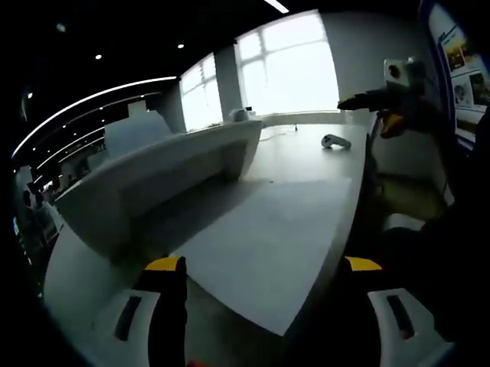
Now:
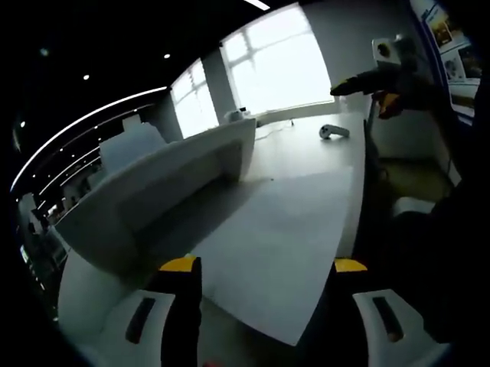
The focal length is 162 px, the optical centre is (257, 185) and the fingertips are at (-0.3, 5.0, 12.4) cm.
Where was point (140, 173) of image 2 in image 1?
[144, 161]
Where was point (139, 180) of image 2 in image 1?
[143, 168]
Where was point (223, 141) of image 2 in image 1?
[229, 139]
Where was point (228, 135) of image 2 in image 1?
[234, 134]
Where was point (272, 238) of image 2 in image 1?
[267, 237]
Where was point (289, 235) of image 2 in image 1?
[283, 236]
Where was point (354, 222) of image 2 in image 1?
[346, 232]
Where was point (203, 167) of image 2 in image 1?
[206, 162]
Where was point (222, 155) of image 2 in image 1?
[226, 153]
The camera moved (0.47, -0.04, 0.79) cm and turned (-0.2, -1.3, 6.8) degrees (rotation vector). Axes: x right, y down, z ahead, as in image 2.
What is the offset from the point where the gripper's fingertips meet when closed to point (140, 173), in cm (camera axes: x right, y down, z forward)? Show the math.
Same point in image 1: (144, 161)
Lens distortion: too large to triangulate
Estimated depth ≈ 15.7 cm
Right of the camera ≈ -14.0 cm
Down from the camera ≈ -1.4 cm
Offset = (right, down, depth) - fingertips = (-14.0, -1.4, 15.7) - (-0.3, 5.0, 12.4) = (-13.7, -6.4, 3.3) cm
Would the fingertips close on that exact spot? no
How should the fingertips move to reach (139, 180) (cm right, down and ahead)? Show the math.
Same point in image 1: (143, 168)
Lens distortion: too large to triangulate
Estimated depth ≈ 15.7 cm
Right of the camera ≈ -14.1 cm
Down from the camera ≈ -0.6 cm
Offset = (right, down, depth) - fingertips = (-14.1, -0.6, 15.7) - (-0.3, 5.0, 12.4) = (-13.8, -5.6, 3.3) cm
Would the fingertips close on that exact spot? no
